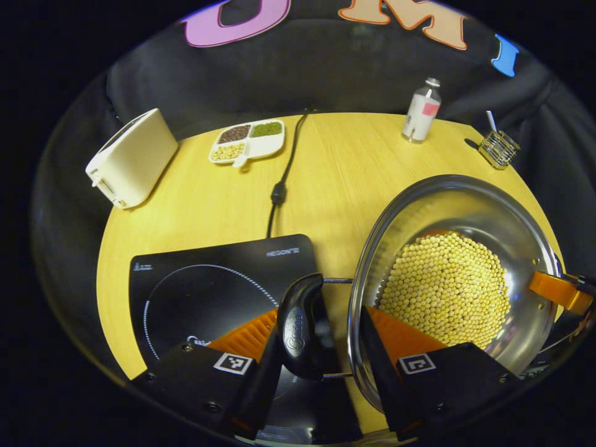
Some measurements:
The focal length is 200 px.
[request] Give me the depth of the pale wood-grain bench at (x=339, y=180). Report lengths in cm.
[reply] 31.9 cm from the camera.
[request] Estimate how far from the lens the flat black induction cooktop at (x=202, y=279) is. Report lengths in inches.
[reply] The camera is 7.9 in from the flat black induction cooktop at (x=202, y=279).
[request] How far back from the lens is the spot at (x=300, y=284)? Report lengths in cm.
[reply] 12.3 cm from the camera.
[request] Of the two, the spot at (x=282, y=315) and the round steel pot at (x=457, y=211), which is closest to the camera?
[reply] The spot at (x=282, y=315) is nearer the lens.
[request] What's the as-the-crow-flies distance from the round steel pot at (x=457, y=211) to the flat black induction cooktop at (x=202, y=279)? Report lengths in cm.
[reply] 29.4 cm
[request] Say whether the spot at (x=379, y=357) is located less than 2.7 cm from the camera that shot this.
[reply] no
